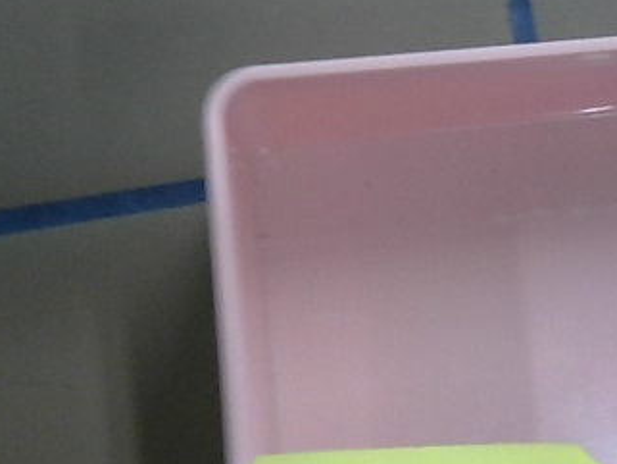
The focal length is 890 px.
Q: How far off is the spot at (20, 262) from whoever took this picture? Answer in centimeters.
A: around 35.7 cm
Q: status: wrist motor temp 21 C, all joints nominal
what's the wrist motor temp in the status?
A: 21 C
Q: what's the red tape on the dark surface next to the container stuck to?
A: The tape is blue, not red, and it's stuck to the dark grey surface.
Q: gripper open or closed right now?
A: Can't tell, no gripper fingers are clearly visible in this view.
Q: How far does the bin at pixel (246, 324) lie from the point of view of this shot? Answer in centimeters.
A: around 28.6 cm
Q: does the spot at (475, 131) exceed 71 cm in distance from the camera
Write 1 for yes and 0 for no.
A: 0
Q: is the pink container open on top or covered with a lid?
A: open on top
